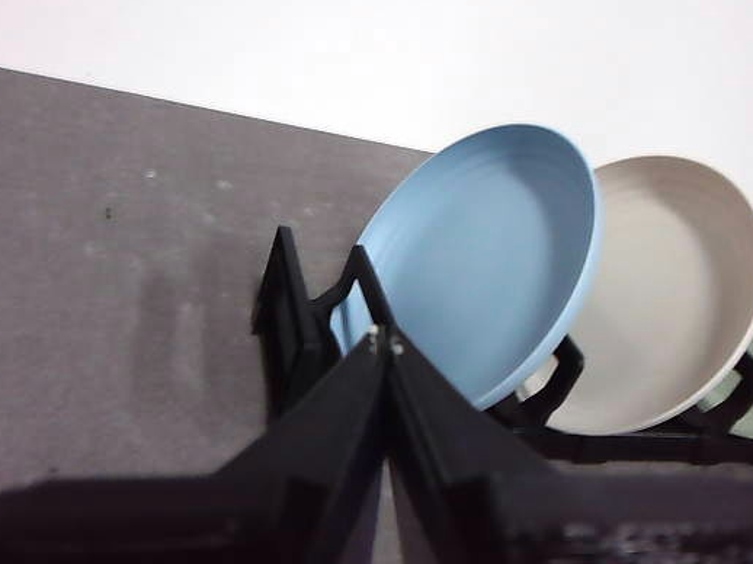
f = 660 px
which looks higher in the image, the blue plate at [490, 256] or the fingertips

the blue plate at [490, 256]

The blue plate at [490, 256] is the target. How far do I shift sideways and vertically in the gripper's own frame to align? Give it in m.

0.065m right and 0.094m down

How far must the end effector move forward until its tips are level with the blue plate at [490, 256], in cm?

25.7cm

